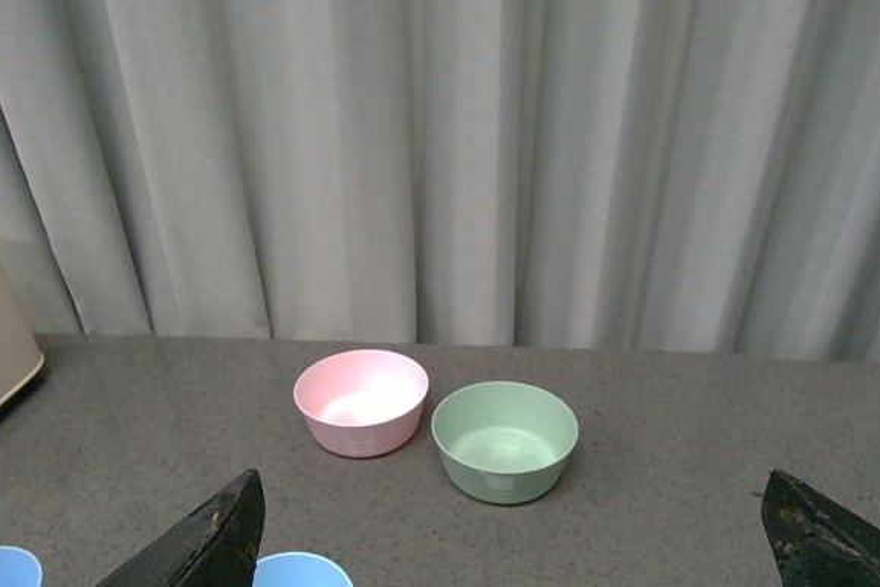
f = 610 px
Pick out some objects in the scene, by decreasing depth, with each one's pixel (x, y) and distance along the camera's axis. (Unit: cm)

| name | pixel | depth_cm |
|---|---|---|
| pink bowl | [353, 402] | 59.4 |
| green bowl | [500, 442] | 53.7 |

